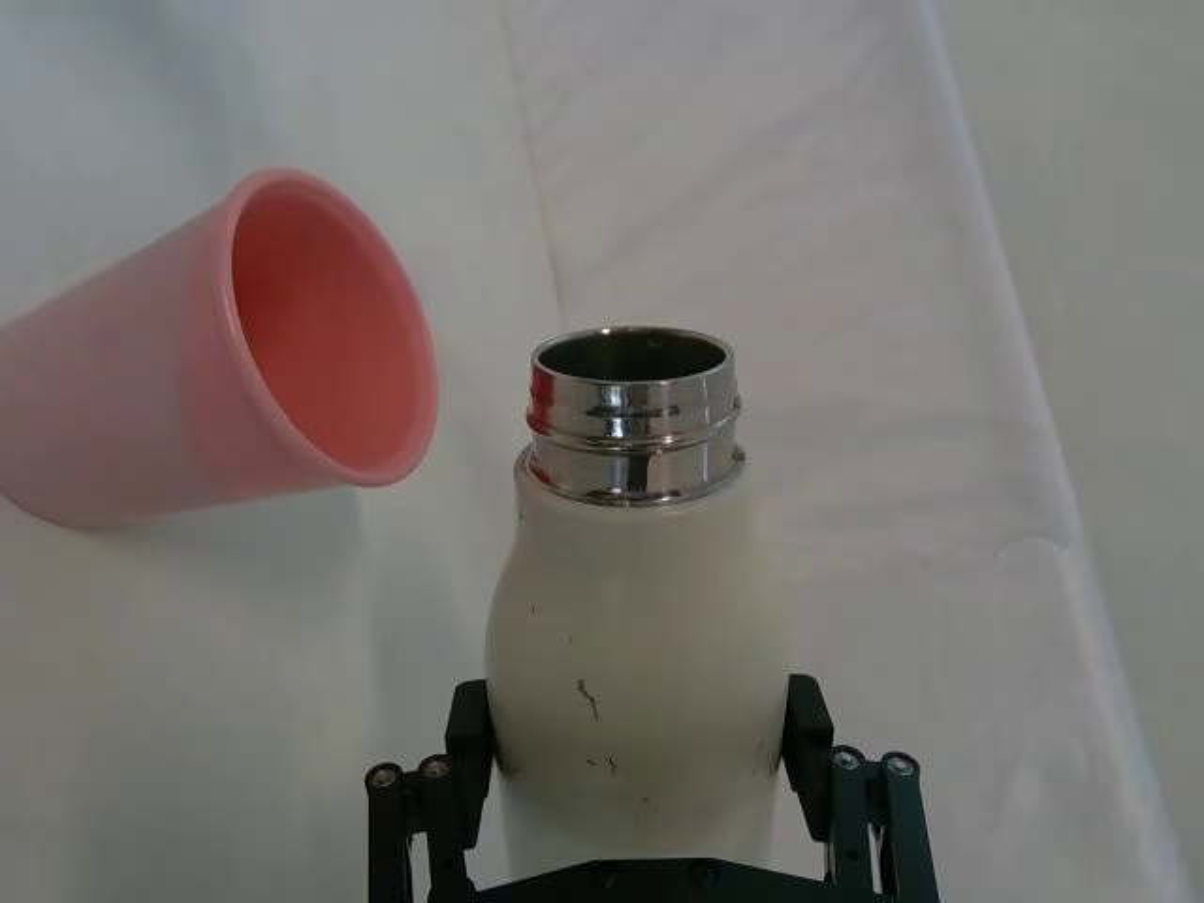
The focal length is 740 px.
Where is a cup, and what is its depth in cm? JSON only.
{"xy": [249, 358], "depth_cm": 12.6}
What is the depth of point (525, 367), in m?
0.47
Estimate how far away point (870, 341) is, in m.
0.48
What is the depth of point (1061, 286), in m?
0.54
